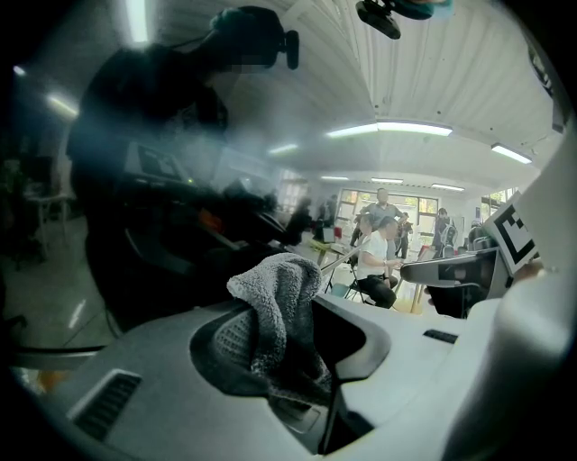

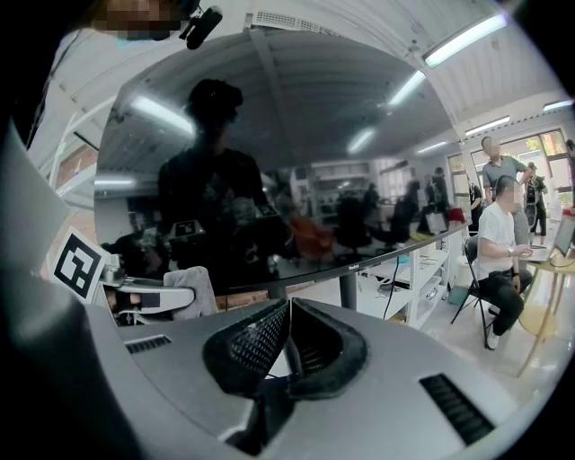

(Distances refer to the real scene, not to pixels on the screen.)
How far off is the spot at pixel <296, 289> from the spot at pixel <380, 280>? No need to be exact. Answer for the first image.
1713mm
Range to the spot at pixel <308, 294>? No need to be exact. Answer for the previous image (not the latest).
96mm
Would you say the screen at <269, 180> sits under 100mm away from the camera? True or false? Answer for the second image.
false
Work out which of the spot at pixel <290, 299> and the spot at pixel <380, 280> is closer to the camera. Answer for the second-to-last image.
the spot at pixel <290, 299>
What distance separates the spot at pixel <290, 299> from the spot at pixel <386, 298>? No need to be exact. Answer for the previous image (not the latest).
1613mm
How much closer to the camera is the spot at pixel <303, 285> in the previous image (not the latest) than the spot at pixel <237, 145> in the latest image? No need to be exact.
97mm
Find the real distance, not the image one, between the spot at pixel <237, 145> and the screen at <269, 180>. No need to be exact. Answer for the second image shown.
85mm
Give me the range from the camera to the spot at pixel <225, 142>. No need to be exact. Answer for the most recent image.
193mm
